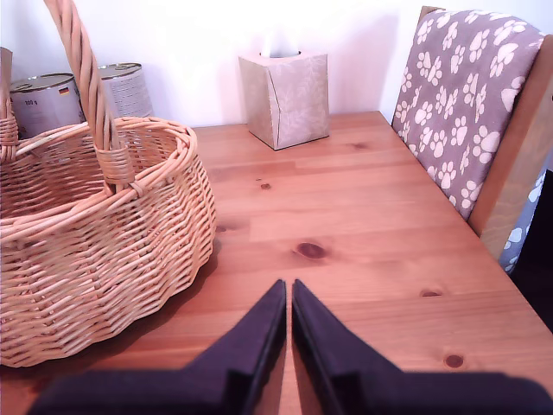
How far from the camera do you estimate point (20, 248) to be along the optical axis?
218 millimetres

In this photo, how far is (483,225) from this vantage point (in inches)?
14.63

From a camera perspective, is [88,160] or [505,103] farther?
[88,160]

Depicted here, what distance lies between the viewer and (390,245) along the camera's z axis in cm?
36.6

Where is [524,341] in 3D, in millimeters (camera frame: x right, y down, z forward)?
(163, 89, 264)

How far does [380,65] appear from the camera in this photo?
668 millimetres

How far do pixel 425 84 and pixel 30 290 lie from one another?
0.494 meters

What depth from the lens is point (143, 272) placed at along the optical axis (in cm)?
27.8

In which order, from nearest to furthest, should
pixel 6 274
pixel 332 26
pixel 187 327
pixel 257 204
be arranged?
pixel 6 274 → pixel 187 327 → pixel 257 204 → pixel 332 26

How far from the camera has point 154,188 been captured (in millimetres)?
263

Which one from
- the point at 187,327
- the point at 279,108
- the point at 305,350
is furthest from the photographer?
the point at 279,108

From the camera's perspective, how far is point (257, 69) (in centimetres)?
54.8

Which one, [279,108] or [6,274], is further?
[279,108]

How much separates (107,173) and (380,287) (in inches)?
8.68

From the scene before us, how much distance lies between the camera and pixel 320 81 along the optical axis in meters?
0.568

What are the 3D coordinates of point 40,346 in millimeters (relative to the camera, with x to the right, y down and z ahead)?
(-157, 89, 255)

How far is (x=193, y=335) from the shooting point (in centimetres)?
29.3

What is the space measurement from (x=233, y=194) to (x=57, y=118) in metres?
0.315

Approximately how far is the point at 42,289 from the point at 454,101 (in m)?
0.428

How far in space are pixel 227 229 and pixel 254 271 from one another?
0.258 feet

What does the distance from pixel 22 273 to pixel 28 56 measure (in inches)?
22.44

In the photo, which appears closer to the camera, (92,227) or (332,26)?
(92,227)

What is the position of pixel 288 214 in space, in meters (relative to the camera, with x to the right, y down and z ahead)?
(0.006, 0.006, 0.427)
